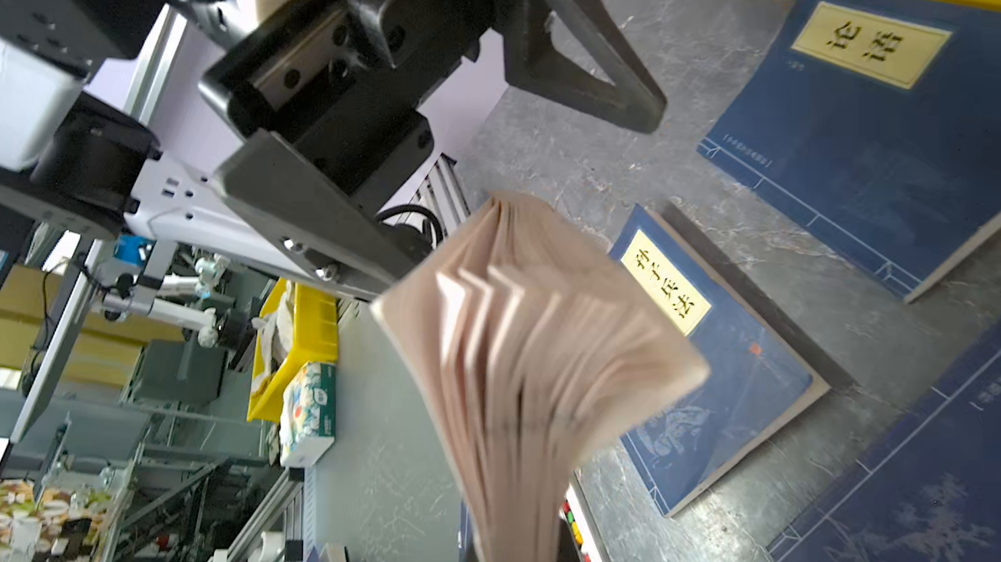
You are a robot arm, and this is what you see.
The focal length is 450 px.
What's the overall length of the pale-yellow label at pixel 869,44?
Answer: 8.5 cm
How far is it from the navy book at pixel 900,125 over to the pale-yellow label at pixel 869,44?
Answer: 6.0 cm
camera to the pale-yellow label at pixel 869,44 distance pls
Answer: 28.5 cm
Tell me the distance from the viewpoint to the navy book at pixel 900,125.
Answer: 26.2 cm
